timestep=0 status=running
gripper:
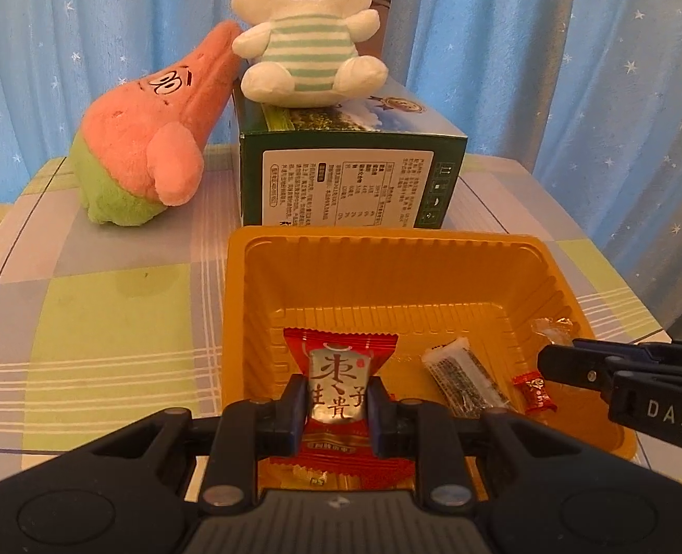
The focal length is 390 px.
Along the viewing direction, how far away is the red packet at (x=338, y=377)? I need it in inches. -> 5.7 inches
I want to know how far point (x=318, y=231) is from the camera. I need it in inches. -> 11.3 inches
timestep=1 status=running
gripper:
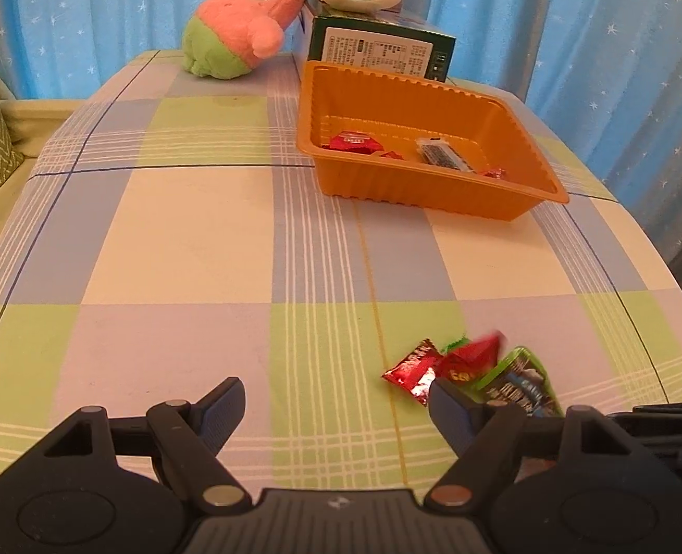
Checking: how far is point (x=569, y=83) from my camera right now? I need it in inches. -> 29.6 inches
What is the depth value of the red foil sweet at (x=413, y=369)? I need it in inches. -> 9.5 inches
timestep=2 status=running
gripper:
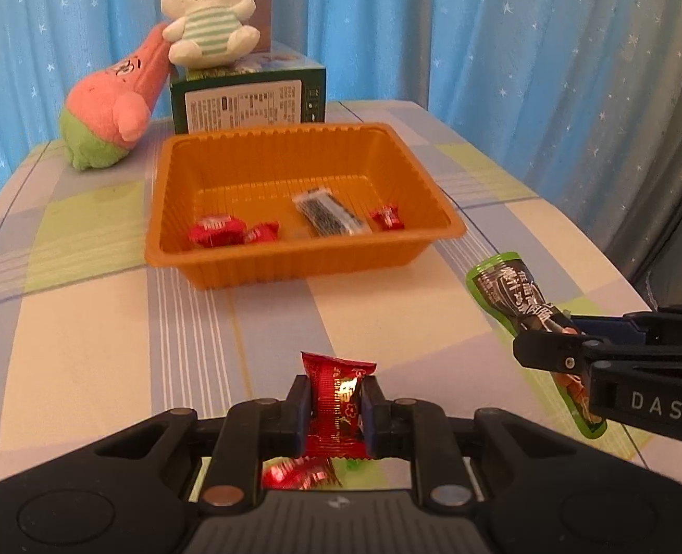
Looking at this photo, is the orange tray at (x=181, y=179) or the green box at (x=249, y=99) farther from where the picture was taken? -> the green box
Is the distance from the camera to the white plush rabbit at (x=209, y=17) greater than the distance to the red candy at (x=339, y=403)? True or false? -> true
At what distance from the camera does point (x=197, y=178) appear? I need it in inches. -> 16.7 inches
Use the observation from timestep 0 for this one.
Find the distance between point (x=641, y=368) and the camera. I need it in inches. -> 4.7 inches
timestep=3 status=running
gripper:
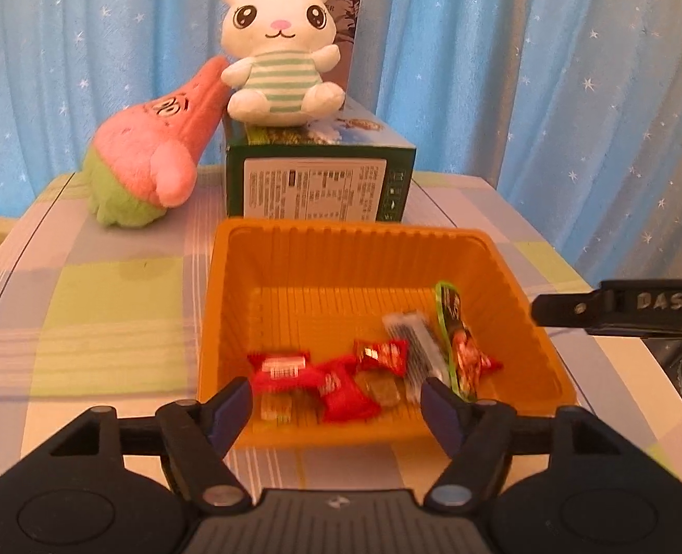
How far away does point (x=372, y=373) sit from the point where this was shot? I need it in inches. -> 12.1 inches
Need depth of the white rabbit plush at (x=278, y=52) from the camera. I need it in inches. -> 13.3 inches
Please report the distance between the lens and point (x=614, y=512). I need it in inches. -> 1.8 inches
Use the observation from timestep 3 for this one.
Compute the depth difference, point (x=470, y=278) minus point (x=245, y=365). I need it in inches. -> 3.7 inches
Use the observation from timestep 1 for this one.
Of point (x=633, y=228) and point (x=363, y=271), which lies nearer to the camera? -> point (x=363, y=271)
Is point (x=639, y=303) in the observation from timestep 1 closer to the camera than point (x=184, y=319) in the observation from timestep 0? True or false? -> false
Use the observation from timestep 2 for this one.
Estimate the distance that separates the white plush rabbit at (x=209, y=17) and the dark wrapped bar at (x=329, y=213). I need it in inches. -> 11.8 inches
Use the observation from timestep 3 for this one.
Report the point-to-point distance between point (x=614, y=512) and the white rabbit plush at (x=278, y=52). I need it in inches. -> 16.1 inches
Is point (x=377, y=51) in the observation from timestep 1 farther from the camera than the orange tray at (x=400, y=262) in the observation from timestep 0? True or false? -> true
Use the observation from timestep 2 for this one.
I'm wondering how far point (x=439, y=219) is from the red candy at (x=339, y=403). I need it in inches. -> 9.9 inches
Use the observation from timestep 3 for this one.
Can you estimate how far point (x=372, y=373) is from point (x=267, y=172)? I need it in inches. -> 8.6 inches
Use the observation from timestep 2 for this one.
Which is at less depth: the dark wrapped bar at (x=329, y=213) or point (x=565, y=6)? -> the dark wrapped bar at (x=329, y=213)
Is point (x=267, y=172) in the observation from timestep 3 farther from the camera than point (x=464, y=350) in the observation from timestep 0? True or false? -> true
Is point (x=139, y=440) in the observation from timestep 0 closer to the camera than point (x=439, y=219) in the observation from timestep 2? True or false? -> true
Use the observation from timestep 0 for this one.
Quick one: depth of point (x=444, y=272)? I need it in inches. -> 12.6 inches
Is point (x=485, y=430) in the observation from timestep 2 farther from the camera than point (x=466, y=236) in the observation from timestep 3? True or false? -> false
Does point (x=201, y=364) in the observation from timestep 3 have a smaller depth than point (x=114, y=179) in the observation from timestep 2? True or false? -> true
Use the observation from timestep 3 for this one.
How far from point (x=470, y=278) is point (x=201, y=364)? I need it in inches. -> 11.0 inches
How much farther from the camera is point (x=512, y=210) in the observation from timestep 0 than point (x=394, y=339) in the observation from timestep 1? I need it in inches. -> 8.9 inches
